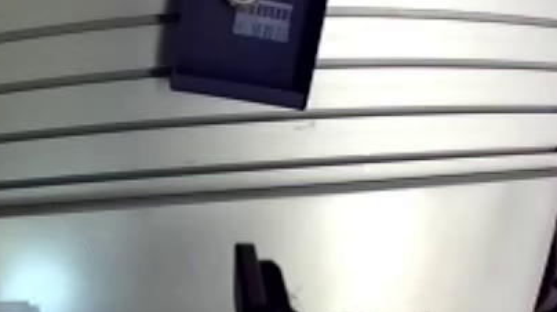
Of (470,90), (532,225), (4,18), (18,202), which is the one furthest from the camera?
(532,225)

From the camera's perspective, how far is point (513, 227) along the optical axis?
597mm

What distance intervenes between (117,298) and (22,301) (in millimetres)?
110

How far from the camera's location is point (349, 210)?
0.551 m

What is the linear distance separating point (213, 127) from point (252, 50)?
8.4 centimetres

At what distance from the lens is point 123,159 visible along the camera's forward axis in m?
0.501

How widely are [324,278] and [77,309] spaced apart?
276mm

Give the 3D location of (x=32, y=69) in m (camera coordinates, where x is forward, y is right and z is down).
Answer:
(0.457, -0.229, -0.085)

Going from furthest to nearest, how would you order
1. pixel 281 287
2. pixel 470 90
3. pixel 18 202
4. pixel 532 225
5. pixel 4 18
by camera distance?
1. pixel 532 225
2. pixel 470 90
3. pixel 18 202
4. pixel 4 18
5. pixel 281 287

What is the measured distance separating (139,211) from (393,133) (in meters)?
0.271

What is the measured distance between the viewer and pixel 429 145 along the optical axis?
554 millimetres

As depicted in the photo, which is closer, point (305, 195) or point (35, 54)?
point (35, 54)

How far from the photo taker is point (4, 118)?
465 millimetres

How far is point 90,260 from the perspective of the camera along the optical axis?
0.518 meters

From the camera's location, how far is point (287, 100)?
0.482 meters

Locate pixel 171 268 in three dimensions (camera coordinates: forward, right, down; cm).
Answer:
(53.7, -11.1, 11.8)

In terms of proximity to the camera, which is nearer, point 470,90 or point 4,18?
point 4,18

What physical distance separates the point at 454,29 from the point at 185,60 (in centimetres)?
27.5

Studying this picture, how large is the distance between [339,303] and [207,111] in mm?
265

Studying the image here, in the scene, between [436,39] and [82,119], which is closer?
[82,119]

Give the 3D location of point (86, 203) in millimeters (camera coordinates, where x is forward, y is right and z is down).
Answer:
(507, -193, 47)

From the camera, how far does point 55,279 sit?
1.696ft

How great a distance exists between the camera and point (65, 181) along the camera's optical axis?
501mm
